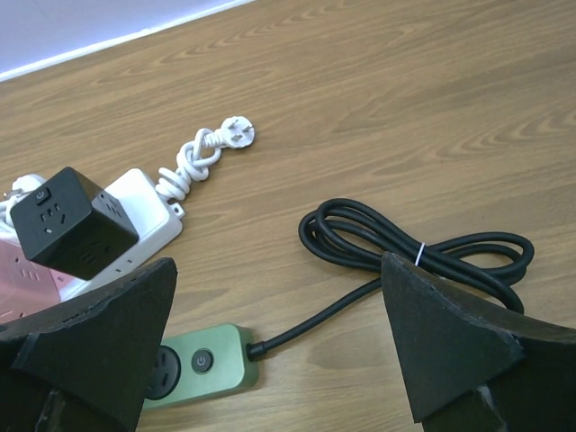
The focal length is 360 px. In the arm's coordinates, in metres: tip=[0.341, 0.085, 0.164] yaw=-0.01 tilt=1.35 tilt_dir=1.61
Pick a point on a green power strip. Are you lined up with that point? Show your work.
Green power strip: pixel (202, 364)
Where the gripper would land if lowered straight down: (325, 322)
Error right in the picture ≈ -0.087 m
Error up in the picture ≈ -0.028 m
Picture right, in the arm's axes = (cos(yaw), sin(yaw)) = (cos(-0.01), sin(-0.01)) = (1.000, -0.010)
Picture up, in the arm's axes = (-sin(yaw), cos(yaw)) = (0.010, 1.000)
Move = error right · picture right + error up · picture up = -0.087 · (1.000, -0.010) + (-0.028) · (0.010, 1.000) = (-0.087, -0.027) m
New position = tip + move = (0.341, 0.085) + (-0.087, -0.027) = (0.254, 0.058) m
Length of the move = √((-0.087)² + (-0.027)²) = 0.091 m
Lined up (within 0.02 m)? 0.091 ≥ 0.02, so no
